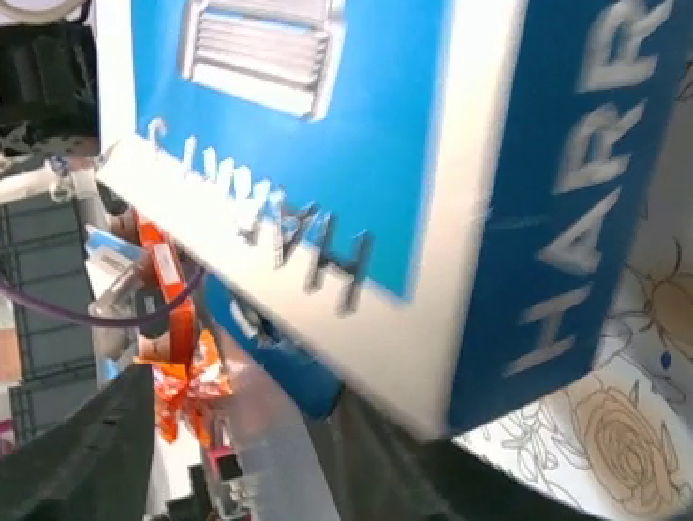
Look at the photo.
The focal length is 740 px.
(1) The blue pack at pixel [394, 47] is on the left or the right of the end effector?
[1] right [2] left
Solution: 1
